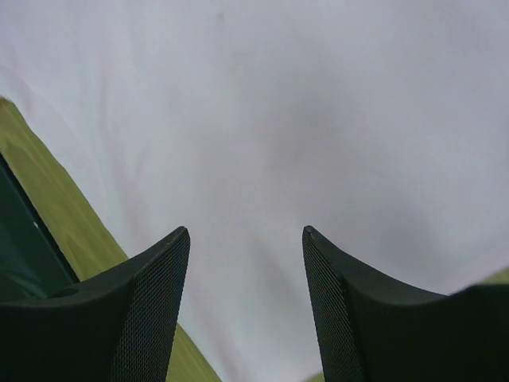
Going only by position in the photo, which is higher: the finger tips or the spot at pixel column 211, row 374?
the finger tips
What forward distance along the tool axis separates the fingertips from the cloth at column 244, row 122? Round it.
11 centimetres
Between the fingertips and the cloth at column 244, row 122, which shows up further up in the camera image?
the cloth at column 244, row 122
